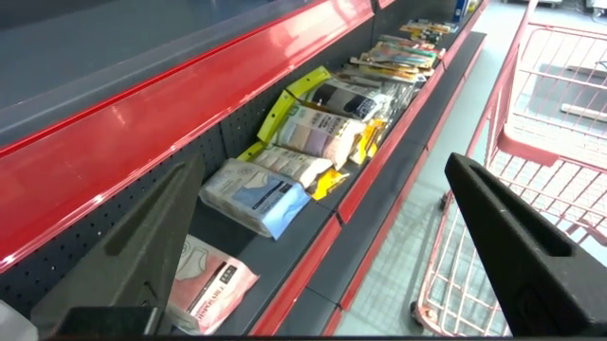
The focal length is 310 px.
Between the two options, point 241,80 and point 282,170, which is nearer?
point 241,80

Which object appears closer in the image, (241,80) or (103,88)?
(103,88)

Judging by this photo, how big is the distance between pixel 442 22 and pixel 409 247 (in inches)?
41.03

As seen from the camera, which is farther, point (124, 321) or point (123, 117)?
point (123, 117)

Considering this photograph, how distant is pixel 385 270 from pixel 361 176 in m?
0.53

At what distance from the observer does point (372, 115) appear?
0.75 meters

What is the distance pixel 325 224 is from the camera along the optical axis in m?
0.63

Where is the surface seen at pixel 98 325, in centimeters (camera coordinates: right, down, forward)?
(-4.1, 2.9, 6.2)

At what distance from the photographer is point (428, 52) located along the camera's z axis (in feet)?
3.81

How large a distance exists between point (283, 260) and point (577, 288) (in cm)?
52.0

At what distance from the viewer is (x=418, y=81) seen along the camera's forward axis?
1.05 m

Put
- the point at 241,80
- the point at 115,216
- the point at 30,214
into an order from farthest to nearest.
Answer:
1. the point at 115,216
2. the point at 241,80
3. the point at 30,214

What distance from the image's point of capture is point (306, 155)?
2.342 feet

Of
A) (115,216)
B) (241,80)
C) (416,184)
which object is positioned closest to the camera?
(241,80)

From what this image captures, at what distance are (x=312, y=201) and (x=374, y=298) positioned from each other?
560 millimetres

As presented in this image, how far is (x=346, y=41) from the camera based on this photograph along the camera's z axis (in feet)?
3.53

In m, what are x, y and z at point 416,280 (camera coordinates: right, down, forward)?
(0.393, 0.360, 1.096)

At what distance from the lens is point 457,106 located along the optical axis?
1792mm

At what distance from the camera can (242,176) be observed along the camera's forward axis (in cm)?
66.3

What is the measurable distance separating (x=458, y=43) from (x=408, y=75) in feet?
1.62

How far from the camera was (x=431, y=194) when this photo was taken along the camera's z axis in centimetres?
135.3

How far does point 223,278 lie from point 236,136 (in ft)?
1.26

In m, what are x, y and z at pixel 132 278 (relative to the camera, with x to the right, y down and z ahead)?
(-0.041, 0.024, 0.075)
